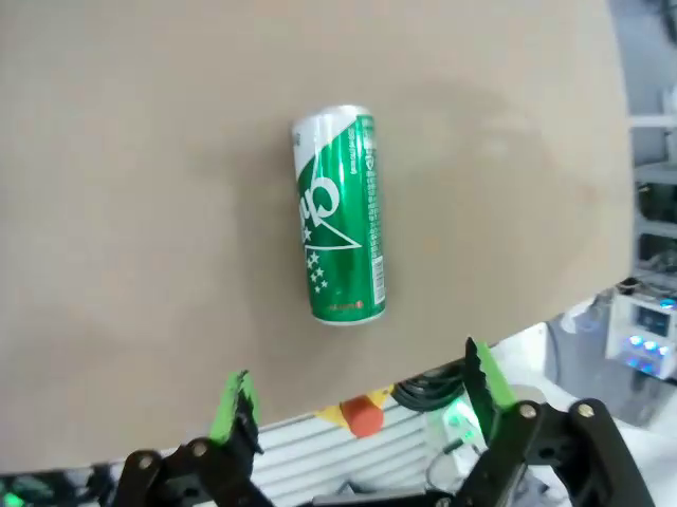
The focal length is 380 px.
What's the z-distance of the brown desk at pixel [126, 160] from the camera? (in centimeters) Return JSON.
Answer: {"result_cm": 21.5}
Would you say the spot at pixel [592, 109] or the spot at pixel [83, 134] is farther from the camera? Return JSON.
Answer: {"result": "spot at pixel [592, 109]"}
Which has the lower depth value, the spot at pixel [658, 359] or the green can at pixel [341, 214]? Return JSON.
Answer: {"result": "green can at pixel [341, 214]"}
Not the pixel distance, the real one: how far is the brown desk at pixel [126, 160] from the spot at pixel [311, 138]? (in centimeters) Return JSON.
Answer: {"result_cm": 12.1}
